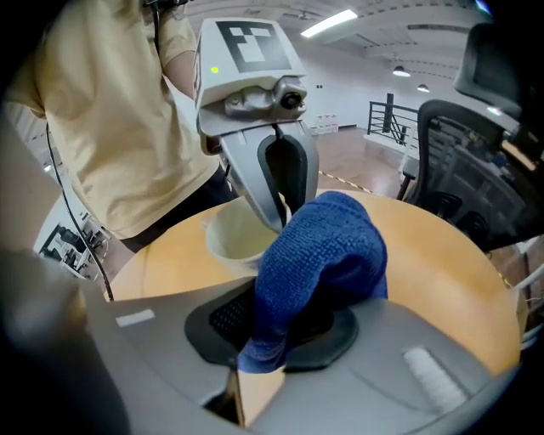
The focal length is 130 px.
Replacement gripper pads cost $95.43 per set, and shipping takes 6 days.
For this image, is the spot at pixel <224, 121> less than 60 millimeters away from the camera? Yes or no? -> no
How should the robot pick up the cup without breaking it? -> Grip it gently by the handle or sides and keep it upright.
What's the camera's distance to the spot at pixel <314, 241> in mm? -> 72 millimeters
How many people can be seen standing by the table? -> One person.
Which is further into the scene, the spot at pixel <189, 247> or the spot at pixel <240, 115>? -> the spot at pixel <189, 247>
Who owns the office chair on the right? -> The photo can't tell.
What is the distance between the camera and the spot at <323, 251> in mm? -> 67 millimeters
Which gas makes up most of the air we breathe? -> Nitrogen.
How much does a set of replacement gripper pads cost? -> $95.43 per set.
